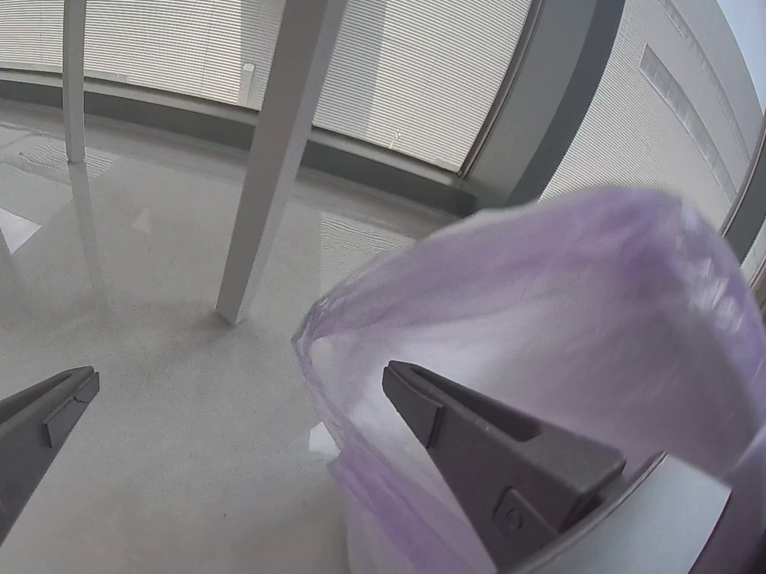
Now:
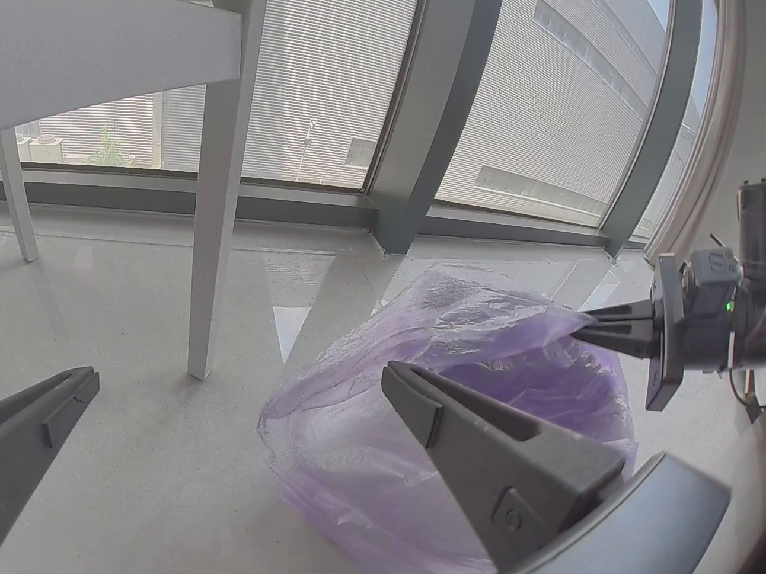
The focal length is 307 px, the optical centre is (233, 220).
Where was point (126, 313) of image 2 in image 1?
[161, 230]
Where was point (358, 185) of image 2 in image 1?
[455, 168]
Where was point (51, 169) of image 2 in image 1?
[119, 86]
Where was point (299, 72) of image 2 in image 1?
[407, 20]
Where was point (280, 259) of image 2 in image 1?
[355, 221]
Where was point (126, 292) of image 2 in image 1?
[168, 211]
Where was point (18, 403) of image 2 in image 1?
on the gripper
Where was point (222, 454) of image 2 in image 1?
[232, 428]
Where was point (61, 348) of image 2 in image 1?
[74, 248]
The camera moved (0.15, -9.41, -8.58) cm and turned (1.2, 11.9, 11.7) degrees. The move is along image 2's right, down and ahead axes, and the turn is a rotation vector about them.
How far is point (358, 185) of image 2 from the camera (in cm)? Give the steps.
Match in image 1: (455, 168)
Lens distortion: too large to triangulate
Depth by eye ≈ 74.0 cm
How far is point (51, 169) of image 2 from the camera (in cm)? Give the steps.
Match in image 1: (119, 86)
Lens distortion: too large to triangulate
Depth by eye ≈ 65.2 cm
